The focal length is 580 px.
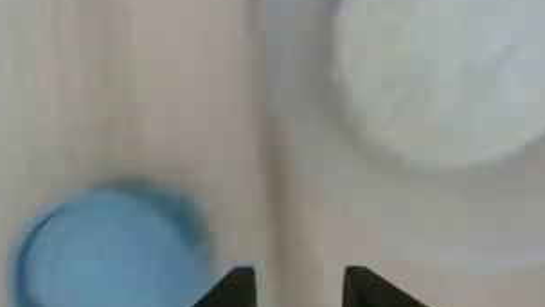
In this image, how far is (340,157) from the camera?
9.30 inches

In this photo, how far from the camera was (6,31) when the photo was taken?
0.208m

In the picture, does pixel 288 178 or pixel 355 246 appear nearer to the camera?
pixel 288 178

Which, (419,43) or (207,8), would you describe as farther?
(419,43)

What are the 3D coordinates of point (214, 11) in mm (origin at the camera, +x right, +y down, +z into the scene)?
(-20, -49, 204)

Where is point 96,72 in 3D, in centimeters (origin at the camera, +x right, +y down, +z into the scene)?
(-6.4, -2.9, 20.8)

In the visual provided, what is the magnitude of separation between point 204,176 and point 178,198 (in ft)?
0.041

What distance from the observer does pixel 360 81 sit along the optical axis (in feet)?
0.776

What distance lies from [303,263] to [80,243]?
4.09 inches

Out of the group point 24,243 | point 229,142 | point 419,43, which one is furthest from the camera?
point 419,43

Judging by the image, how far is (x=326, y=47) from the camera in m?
0.234

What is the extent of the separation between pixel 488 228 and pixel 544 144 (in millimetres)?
40

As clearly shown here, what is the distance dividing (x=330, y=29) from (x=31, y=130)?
4.75 inches

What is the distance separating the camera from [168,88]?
0.682 feet

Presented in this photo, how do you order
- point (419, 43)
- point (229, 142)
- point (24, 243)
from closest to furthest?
1. point (24, 243)
2. point (229, 142)
3. point (419, 43)

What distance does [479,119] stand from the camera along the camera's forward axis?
236mm

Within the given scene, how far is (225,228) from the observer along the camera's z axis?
0.697ft

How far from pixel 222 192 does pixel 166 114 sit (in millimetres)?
35

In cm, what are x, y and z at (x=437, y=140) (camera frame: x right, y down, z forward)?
(6.6, -0.5, 23.8)

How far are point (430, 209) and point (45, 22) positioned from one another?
6.48 inches

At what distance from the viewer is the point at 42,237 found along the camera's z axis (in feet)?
0.607

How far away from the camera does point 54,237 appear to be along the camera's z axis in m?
0.185

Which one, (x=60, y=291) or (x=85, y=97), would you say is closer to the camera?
(x=60, y=291)
